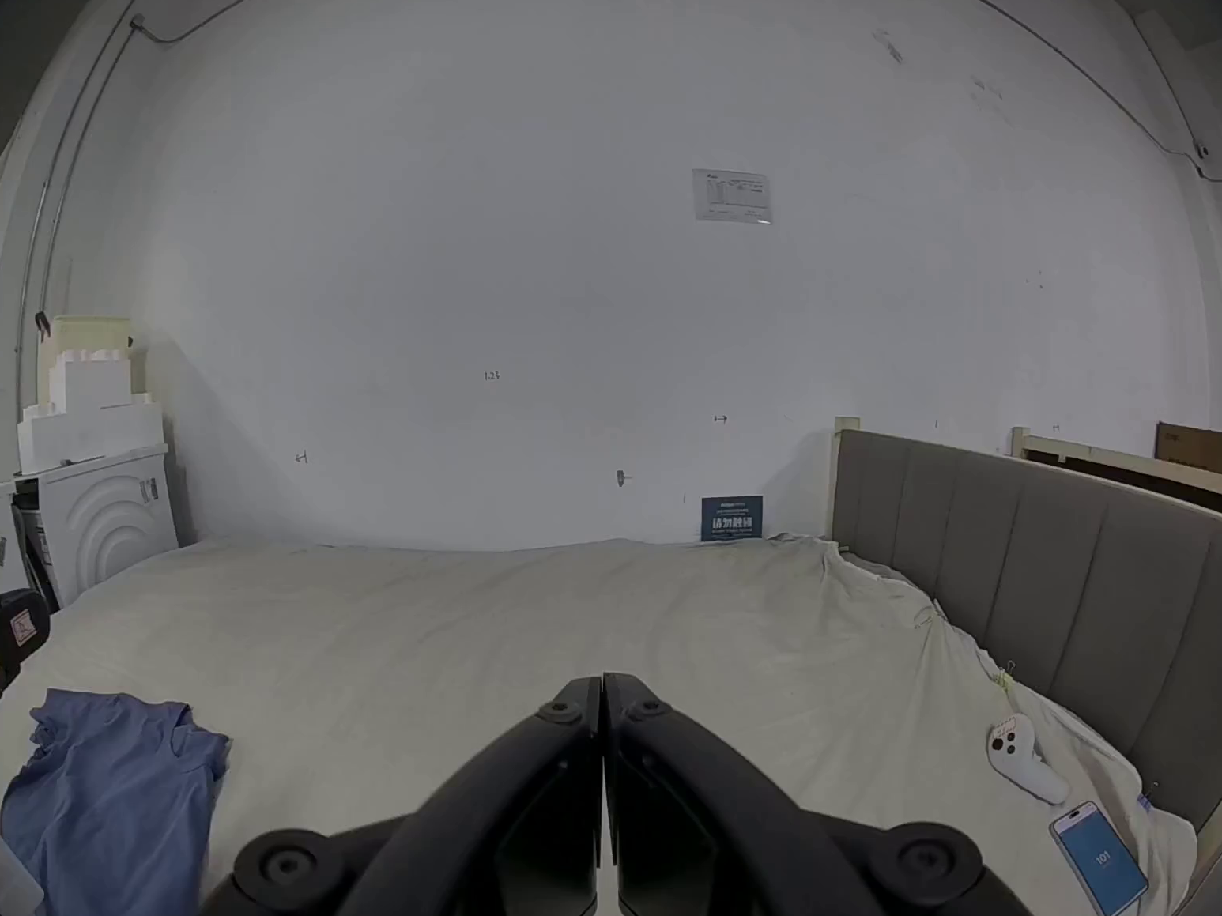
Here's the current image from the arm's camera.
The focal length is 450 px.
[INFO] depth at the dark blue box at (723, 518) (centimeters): 121.9
